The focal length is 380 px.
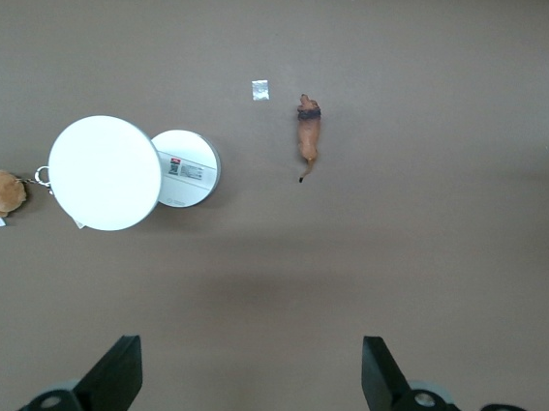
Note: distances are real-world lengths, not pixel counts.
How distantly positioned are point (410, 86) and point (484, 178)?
0.192 m

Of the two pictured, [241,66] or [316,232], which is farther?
[316,232]

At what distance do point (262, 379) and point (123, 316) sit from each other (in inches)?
10.35

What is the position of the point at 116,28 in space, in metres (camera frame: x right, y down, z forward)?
(-0.242, -0.271, 0.570)

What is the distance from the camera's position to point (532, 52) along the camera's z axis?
57.1 cm

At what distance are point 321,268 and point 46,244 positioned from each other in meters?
0.458

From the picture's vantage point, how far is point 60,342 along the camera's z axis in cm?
64.5

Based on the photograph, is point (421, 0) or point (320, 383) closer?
point (421, 0)

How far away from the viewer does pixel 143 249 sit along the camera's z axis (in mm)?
621

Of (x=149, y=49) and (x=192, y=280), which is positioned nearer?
(x=149, y=49)

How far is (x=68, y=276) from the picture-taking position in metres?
0.628

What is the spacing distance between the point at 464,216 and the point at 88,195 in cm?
54.9

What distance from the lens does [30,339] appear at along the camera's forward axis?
645 mm

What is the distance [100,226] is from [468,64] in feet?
1.867

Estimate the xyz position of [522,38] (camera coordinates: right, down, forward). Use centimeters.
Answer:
(38.1, -25.8, 56.8)

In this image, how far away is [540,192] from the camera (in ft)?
1.975

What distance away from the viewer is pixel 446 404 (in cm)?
10.4

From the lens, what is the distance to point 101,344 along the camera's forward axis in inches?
25.39

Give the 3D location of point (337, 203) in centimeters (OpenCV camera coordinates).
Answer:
(10.2, -0.3, 60.7)

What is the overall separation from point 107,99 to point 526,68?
0.654m

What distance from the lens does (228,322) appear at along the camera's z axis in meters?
0.637
